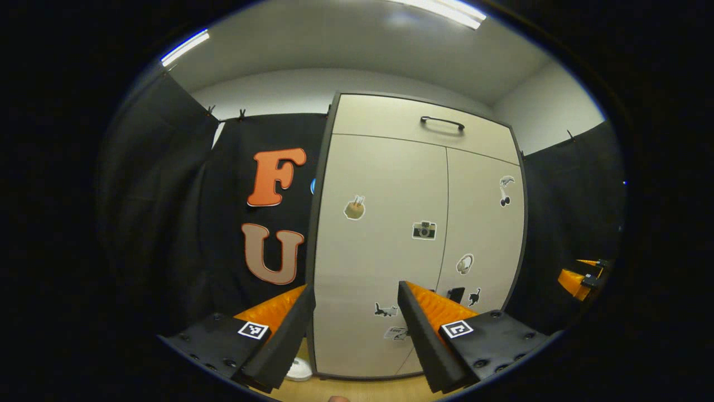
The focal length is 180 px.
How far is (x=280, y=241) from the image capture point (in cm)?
73.1

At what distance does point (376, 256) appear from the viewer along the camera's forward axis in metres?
0.324

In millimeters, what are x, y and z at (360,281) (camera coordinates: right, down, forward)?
(6, 174, 316)

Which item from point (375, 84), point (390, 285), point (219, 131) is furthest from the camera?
point (375, 84)

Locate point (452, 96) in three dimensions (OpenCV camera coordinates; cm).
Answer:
(133.0, -167.1, 180.6)

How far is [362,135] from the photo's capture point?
14.86 inches

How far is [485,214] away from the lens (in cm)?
33.6

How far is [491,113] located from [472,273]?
2.968m

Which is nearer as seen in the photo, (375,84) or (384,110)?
(384,110)

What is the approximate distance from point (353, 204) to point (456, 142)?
0.307m

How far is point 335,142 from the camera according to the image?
14.53 inches

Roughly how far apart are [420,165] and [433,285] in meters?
0.291

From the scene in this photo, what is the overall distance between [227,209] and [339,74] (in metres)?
2.208

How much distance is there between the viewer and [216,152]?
0.740 metres

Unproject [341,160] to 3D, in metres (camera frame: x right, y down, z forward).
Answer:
(-0.033, -0.098, 0.359)

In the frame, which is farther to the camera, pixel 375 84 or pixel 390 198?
pixel 375 84

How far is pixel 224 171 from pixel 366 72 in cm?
218.6

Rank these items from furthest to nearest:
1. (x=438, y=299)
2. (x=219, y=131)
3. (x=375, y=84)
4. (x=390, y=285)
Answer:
(x=375, y=84), (x=219, y=131), (x=390, y=285), (x=438, y=299)

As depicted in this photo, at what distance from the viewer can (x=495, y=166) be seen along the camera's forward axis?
14.05 inches

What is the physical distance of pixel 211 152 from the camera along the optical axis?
2.384 ft

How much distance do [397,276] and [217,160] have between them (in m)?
1.044

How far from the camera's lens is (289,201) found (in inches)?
29.93

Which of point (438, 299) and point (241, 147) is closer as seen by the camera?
point (438, 299)
